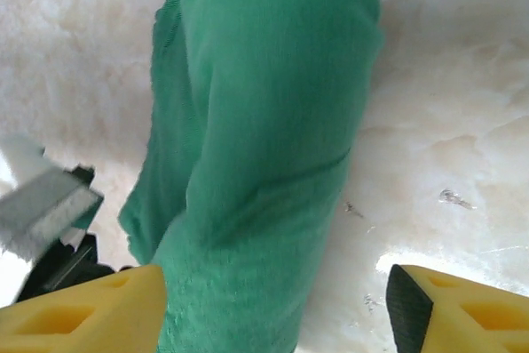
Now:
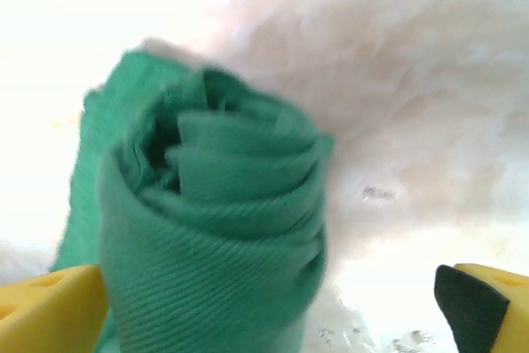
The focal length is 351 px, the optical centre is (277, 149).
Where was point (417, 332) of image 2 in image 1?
hidden
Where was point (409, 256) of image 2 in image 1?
[469, 265]
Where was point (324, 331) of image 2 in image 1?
[369, 300]
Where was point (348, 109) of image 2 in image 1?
[448, 112]
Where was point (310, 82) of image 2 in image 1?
[415, 75]
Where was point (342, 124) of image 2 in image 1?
[437, 125]
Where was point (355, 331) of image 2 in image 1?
hidden
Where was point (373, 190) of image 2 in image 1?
[451, 196]
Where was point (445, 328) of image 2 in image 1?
hidden
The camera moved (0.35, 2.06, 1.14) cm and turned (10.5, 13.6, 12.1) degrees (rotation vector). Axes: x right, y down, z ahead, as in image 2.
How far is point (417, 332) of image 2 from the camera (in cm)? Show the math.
In image 1: hidden, so can't triangulate
Depth by eye: about 16.4 cm
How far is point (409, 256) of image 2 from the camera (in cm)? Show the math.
In image 1: (469, 265)
Lens distortion: small
Corrected for the turn = (469, 265) rotated by (-10.5, -13.6, -12.1) degrees = (406, 291)
Parallax in y = 291 - 256 = 35 px
Pixels from centre = 291 - 149 = 142 px
Depth = (focal length * move down - pixels from centre * move ahead) / parallax = (351 * 2.06 - 142 * 1.14) / 35 = (723.06 - 161.88) / 35 = 561.18 / 35 = 16.0 cm
